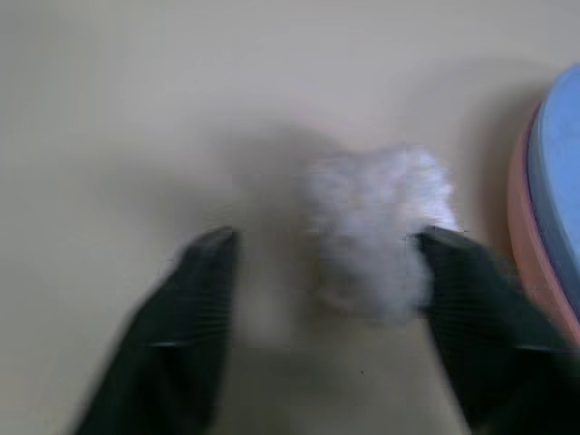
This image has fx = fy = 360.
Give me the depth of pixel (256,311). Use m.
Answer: 0.097m.
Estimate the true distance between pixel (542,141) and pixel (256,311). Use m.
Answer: 0.112m.
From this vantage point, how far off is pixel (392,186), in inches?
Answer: 3.6in.
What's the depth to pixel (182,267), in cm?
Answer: 7.5cm.
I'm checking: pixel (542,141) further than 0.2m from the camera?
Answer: Nope.
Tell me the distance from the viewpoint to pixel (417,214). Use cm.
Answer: 9.0cm.
